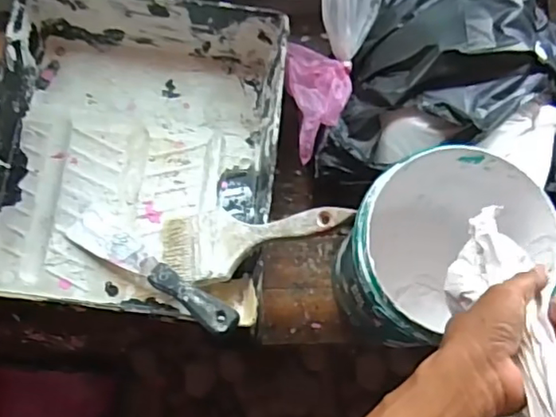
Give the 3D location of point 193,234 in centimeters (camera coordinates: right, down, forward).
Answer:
(-8.8, 2.8, 56.7)

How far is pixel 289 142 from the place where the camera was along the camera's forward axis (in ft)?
2.199

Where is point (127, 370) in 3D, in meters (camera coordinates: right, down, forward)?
(-0.358, 0.382, 1.244)

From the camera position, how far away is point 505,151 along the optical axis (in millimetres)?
632

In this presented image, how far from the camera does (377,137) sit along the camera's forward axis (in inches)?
23.82

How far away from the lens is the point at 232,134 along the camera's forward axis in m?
0.651

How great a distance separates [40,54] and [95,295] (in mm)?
306

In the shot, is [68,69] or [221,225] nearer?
[221,225]

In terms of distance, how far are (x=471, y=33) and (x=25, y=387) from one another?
1.201 m

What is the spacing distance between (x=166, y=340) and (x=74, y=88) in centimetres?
76.7

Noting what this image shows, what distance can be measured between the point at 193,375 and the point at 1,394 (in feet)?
1.506

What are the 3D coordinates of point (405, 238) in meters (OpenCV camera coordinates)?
(0.131, 0.035, 0.608)

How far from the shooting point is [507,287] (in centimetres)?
38.6

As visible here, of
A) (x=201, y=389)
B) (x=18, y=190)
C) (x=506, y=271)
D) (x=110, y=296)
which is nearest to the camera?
(x=506, y=271)

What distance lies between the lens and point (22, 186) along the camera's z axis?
0.589 metres

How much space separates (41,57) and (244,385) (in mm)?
911

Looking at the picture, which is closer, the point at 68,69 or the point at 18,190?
the point at 18,190

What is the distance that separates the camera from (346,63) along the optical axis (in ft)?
2.109

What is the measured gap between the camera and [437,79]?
23.89 inches

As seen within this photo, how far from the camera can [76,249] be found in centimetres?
56.5

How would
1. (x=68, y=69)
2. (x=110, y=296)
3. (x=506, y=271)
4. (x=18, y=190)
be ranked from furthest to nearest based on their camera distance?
(x=68, y=69) > (x=18, y=190) > (x=110, y=296) > (x=506, y=271)

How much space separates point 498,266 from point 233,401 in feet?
3.337
